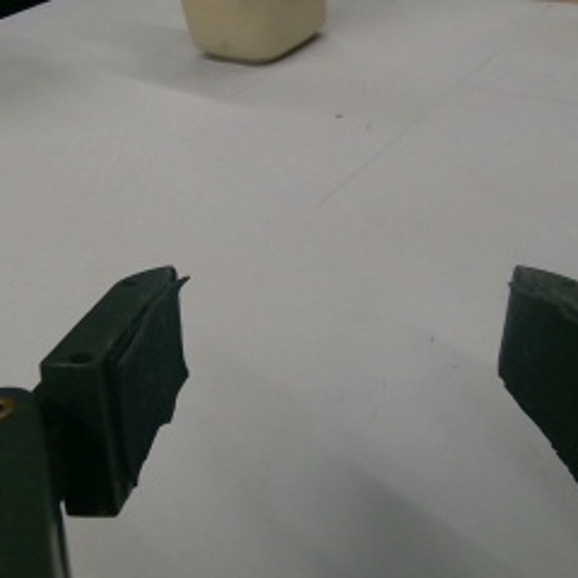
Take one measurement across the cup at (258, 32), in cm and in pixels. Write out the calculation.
Real size ≈ 9.1 cm
Opposite edges: (189, 32), (321, 32)
Size in pixels = 321 - 189 = 132 px
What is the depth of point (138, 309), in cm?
8.2
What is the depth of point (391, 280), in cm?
18.5
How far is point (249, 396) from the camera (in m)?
0.157
